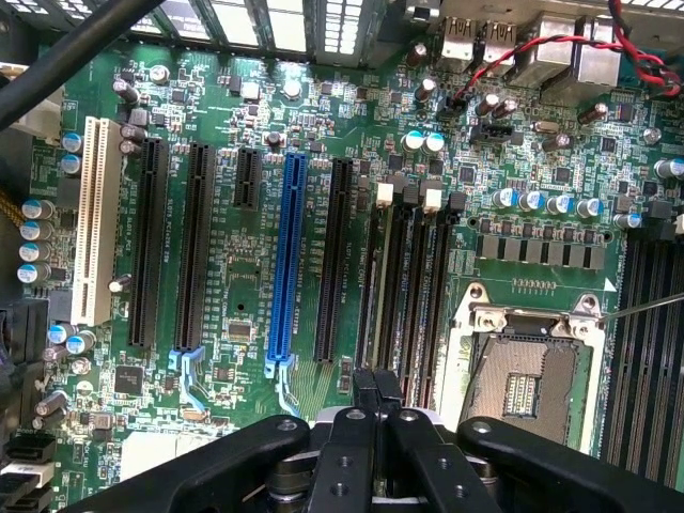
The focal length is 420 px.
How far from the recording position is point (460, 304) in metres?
0.20

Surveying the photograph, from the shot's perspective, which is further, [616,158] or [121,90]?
[616,158]

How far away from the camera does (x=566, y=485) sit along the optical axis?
82mm

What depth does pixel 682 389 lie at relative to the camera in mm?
205

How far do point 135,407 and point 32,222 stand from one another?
0.09 meters

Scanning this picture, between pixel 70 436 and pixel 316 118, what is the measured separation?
18.3cm

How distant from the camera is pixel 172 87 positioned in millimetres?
185

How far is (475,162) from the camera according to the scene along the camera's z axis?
0.638ft

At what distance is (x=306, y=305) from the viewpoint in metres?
0.19

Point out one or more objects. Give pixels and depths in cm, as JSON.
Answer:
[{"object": "open processor socket", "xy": [529, 386], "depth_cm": 20.0}, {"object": "ram", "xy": [376, 300], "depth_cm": 19.4}]

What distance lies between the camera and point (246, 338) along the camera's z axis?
0.19 m

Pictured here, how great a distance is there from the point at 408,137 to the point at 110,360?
16.7 cm

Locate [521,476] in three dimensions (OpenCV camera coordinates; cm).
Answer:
(4.0, 4.7, 9.2)

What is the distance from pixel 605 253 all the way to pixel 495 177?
6.6cm

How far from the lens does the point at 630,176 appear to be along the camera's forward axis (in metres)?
0.20

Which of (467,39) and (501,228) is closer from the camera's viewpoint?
(467,39)

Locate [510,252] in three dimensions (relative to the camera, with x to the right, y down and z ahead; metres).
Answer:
(0.077, -0.004, 0.192)
